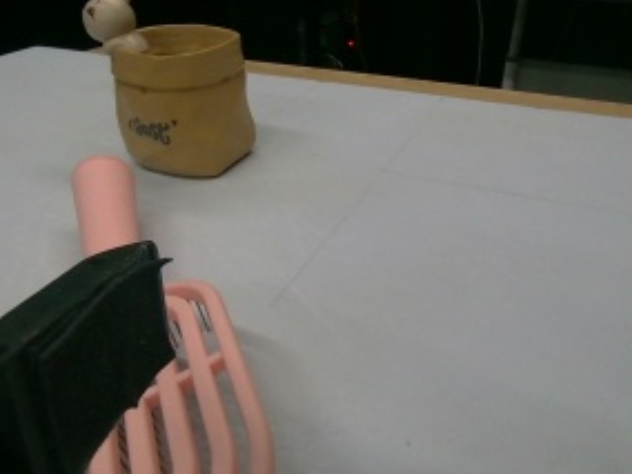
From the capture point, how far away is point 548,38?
1446 millimetres

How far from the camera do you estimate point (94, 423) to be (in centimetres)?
7.0

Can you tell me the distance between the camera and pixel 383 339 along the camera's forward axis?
190 mm

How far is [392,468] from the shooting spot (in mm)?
146

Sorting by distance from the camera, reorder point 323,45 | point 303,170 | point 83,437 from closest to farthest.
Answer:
point 83,437, point 303,170, point 323,45

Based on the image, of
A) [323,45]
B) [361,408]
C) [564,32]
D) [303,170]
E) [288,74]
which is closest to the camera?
[361,408]

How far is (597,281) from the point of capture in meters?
0.205

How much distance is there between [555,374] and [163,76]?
0.243 meters

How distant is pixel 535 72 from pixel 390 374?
5.278 ft

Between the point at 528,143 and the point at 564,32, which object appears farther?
the point at 564,32

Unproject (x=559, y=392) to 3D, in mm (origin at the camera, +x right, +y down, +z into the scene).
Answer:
(85, 55, 161)

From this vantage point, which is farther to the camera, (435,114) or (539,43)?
(539,43)

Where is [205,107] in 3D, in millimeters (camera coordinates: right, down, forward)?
(-63, -75, 289)

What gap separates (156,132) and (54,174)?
86mm

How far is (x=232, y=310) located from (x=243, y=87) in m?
0.158

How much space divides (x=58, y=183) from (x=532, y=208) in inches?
11.40

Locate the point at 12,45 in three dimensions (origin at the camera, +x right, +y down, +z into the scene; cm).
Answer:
(-73.3, -46.5, 125.1)

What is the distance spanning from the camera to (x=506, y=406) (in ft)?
0.524

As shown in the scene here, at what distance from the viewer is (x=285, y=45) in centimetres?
163.5

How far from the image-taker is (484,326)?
19.1 cm

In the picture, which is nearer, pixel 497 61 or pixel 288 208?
pixel 288 208

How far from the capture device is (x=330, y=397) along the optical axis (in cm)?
17.1

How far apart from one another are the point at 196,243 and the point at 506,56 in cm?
152.5
